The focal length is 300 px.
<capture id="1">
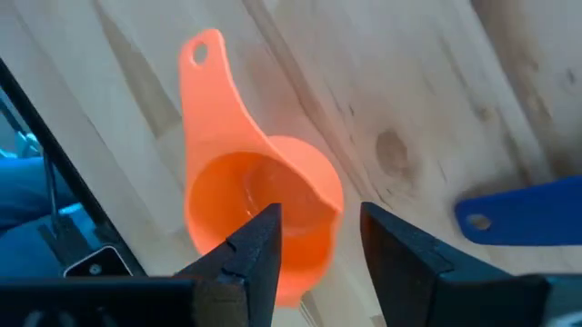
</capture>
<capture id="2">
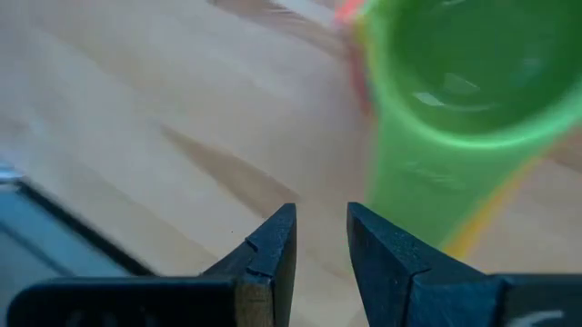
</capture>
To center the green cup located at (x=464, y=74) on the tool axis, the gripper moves 2.8 inches to the right and 1.9 inches up.
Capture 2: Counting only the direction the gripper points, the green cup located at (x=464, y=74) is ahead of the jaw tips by 2.1 inches.
